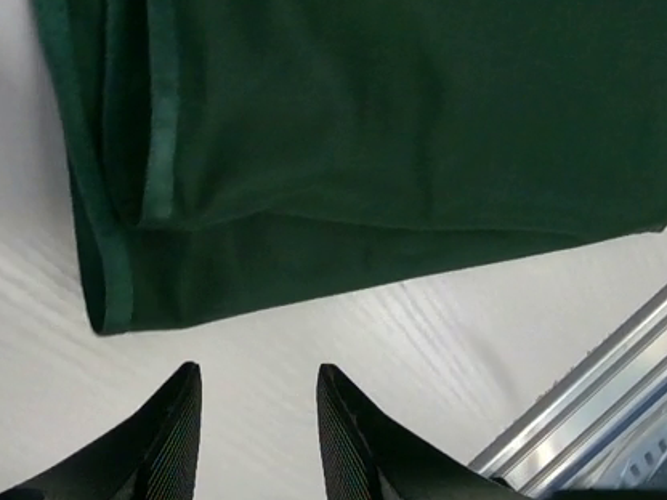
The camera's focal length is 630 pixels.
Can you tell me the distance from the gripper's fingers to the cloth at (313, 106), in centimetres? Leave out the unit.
8.3
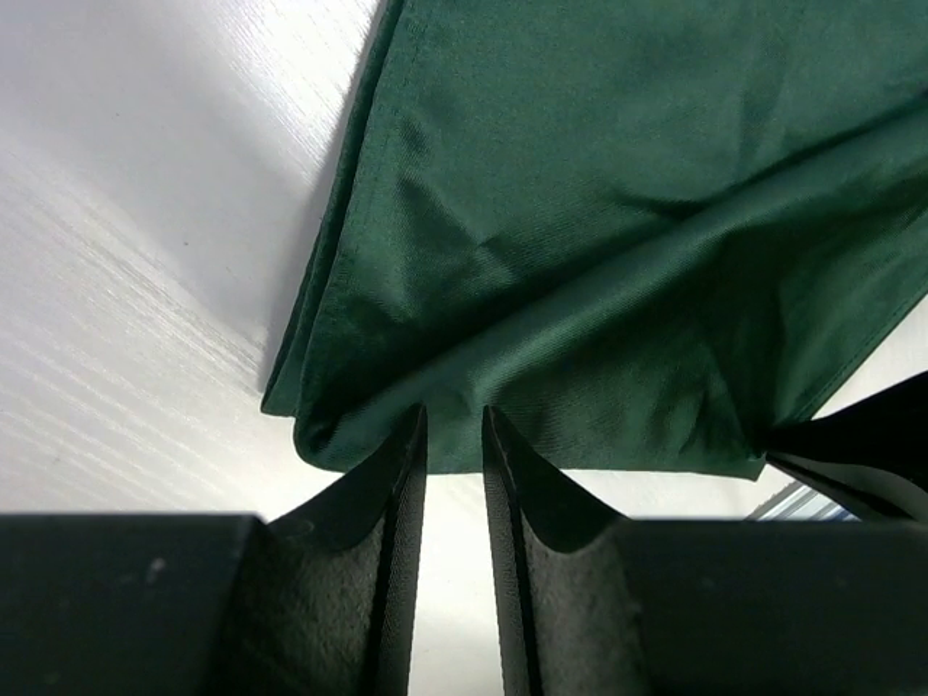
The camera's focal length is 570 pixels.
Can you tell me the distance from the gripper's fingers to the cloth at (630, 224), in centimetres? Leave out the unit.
8.4
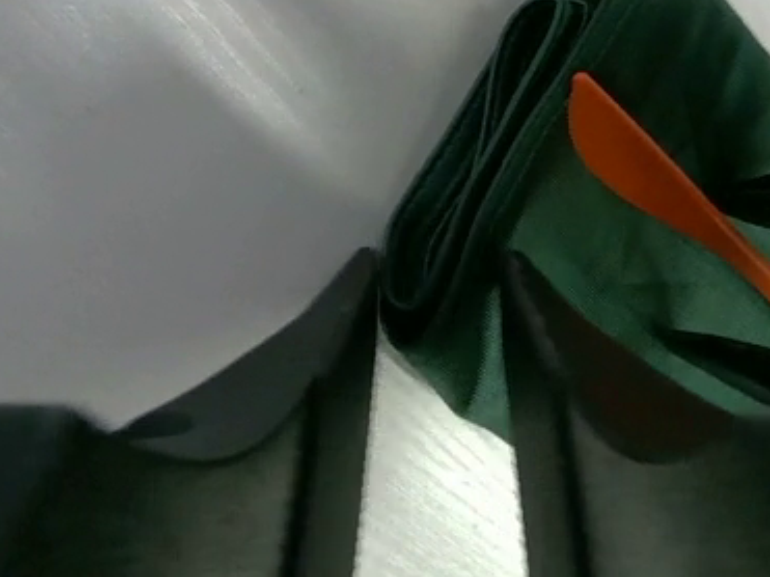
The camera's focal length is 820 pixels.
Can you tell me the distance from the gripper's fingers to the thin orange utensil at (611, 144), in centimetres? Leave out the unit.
4.2
